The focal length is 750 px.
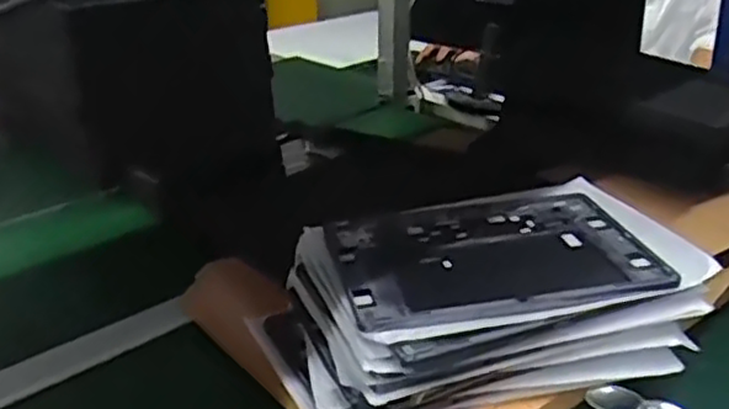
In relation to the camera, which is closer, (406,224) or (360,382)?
(360,382)

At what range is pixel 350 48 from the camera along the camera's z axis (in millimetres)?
1572

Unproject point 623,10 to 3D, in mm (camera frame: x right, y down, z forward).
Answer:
(402, -301, 1161)

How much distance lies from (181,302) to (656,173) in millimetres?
559

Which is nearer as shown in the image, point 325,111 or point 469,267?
point 469,267

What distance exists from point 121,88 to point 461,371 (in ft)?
2.262

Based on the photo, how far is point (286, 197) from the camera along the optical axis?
111.5cm

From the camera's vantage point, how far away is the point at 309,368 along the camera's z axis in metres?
0.598

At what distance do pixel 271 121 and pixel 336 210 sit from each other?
180mm

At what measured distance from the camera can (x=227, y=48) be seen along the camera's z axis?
1.066 m

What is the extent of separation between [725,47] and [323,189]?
1.915 ft

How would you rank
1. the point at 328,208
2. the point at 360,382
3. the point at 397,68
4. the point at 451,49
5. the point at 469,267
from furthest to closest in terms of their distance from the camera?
the point at 451,49, the point at 397,68, the point at 328,208, the point at 469,267, the point at 360,382

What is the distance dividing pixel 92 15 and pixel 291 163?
33.8 cm

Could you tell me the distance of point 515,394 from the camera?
1.865 ft

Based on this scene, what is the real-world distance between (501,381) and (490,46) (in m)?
0.885

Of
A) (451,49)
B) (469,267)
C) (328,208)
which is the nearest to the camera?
(469,267)

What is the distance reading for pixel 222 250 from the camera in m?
1.085

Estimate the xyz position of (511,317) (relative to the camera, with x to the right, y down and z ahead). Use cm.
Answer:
(10.7, 8.2, 54.3)

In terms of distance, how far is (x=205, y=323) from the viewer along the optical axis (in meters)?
0.726

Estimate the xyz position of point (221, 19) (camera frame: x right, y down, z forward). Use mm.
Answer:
(-201, -259, 1048)

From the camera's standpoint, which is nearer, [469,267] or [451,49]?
[469,267]

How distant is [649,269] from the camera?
596 millimetres

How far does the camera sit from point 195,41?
104.7cm
